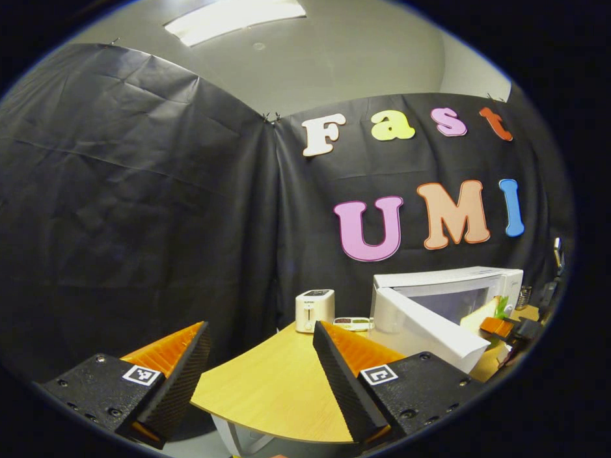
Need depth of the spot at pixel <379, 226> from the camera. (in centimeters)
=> Roughly 86 centimeters.
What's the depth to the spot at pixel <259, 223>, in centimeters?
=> Roughly 90 centimeters.
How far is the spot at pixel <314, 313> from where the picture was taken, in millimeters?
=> Roughly 685 millimeters.
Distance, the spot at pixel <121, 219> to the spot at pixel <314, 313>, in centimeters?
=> Roughly 69 centimeters.
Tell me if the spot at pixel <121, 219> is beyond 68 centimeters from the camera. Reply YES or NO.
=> NO.
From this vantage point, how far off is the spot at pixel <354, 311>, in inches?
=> Roughly 34 inches.
